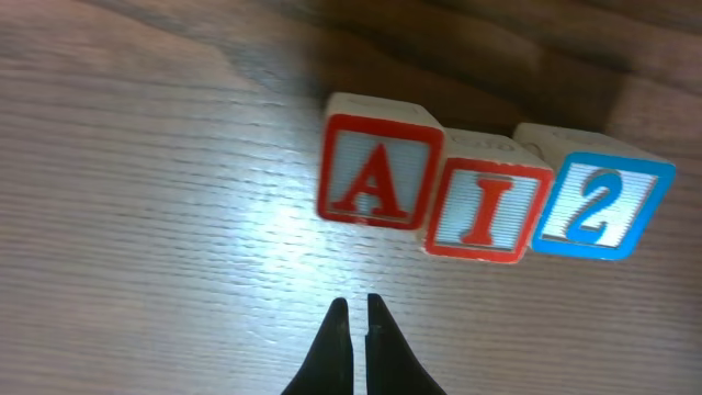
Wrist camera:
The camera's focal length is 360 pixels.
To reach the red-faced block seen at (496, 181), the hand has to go right.
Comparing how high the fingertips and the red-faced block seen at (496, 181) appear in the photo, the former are lower.
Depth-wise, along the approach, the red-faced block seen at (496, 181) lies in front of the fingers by 1.2cm.
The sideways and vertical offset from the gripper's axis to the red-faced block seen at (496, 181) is 3.8cm right and 3.7cm up.
